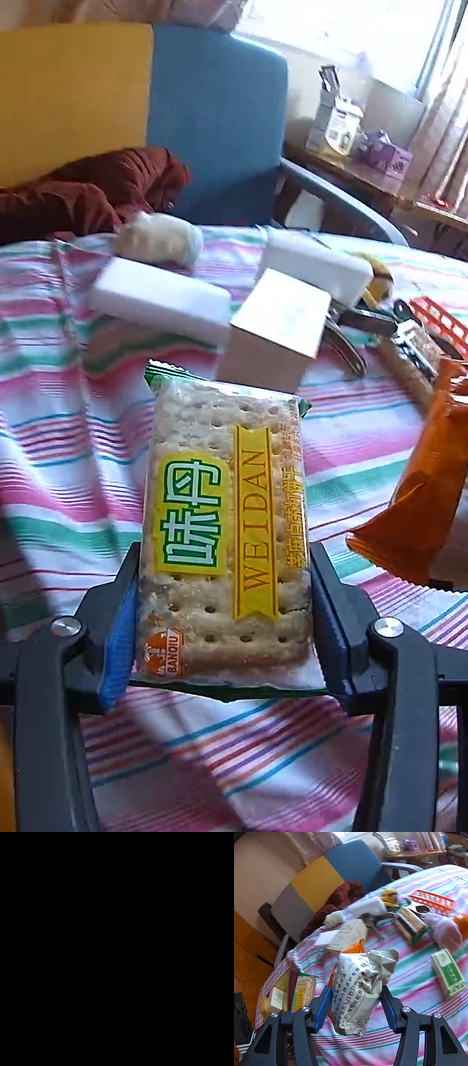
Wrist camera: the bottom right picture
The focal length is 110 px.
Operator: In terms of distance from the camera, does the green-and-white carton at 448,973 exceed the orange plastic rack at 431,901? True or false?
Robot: false
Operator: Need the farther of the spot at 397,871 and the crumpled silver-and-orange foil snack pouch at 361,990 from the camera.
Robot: Looks like the spot at 397,871.
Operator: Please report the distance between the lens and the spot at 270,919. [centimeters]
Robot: The depth is 96.0 cm.
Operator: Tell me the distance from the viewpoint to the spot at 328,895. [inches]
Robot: The camera is 33.8 in from the spot at 328,895.
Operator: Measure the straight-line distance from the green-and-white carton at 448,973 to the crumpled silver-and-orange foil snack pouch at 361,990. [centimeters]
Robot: They're about 12.3 cm apart.
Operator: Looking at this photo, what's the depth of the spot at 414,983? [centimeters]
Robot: 15.3 cm, roughly.
